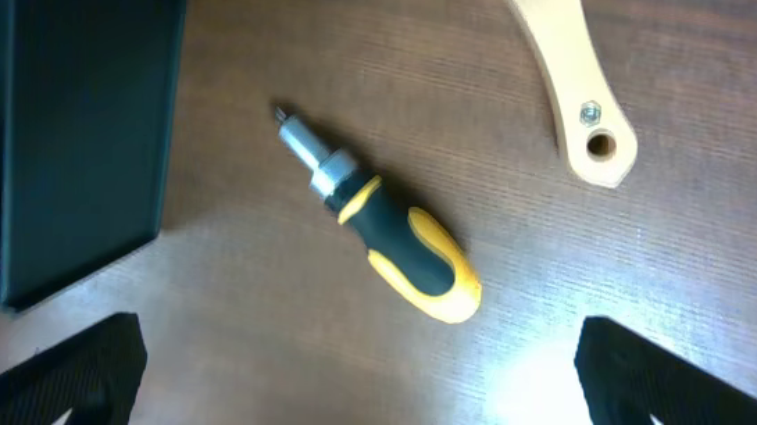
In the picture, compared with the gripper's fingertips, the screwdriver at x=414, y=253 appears higher.
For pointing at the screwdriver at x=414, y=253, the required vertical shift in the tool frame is down.
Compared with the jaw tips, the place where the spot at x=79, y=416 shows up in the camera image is lower.
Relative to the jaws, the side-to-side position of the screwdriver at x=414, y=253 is 2 centimetres to the right.
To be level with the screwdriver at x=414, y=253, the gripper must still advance 8 centimetres.
